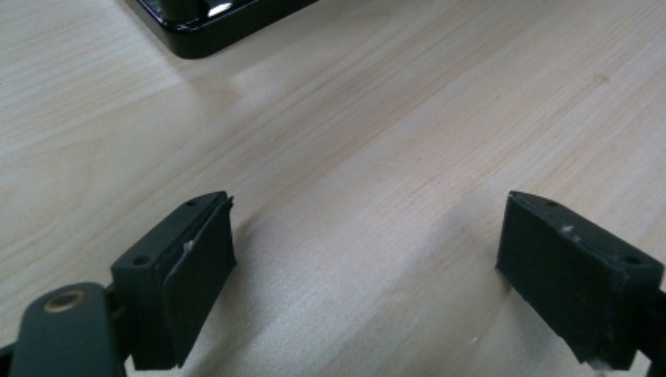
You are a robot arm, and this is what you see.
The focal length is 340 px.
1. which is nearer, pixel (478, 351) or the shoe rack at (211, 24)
pixel (478, 351)
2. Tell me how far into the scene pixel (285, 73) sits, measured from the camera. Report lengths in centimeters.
14.0
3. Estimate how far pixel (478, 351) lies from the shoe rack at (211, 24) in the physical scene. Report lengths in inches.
5.8
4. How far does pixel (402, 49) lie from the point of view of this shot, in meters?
0.147
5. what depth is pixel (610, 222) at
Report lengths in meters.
0.109
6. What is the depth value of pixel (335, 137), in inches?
4.9
